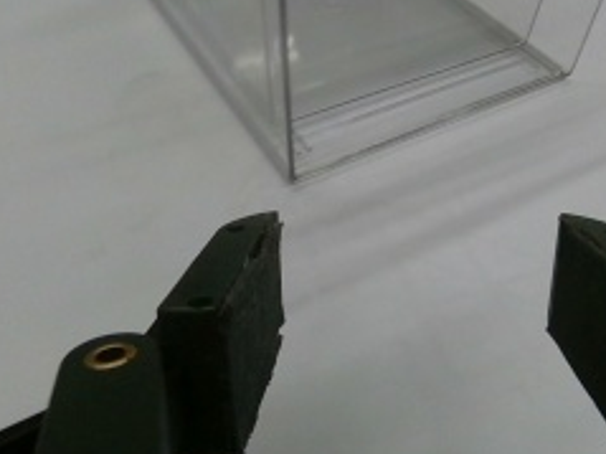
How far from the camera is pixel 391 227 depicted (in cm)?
19.9

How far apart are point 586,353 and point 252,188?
0.488 feet

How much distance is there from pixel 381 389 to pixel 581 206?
0.363 ft

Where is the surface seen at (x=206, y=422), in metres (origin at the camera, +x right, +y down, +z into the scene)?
(-0.012, 0.026, 0.074)

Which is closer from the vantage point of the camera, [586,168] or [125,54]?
[586,168]

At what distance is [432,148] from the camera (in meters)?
0.225

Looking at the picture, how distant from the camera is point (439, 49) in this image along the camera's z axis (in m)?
0.268

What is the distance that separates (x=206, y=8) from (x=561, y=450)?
0.199m

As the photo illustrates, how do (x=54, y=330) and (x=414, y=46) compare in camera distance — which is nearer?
(x=54, y=330)

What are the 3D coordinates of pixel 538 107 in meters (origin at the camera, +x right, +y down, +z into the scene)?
(0.109, -0.055, 0.242)

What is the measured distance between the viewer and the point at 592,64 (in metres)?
0.264

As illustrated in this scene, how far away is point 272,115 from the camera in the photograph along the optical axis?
0.201m

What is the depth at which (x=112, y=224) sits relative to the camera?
202 millimetres

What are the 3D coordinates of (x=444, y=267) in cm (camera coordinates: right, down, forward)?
(5.0, 1.4, 18.7)

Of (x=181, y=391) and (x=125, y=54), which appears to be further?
(x=125, y=54)

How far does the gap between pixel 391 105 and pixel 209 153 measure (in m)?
0.083

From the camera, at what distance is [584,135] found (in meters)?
0.230

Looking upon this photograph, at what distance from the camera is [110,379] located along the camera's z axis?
0.215 feet

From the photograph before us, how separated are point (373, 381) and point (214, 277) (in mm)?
97

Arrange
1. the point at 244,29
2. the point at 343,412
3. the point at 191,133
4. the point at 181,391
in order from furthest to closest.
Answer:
1. the point at 191,133
2. the point at 244,29
3. the point at 343,412
4. the point at 181,391

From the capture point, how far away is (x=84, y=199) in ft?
0.689

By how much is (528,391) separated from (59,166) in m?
0.187

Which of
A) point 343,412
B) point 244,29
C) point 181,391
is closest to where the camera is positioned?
point 181,391
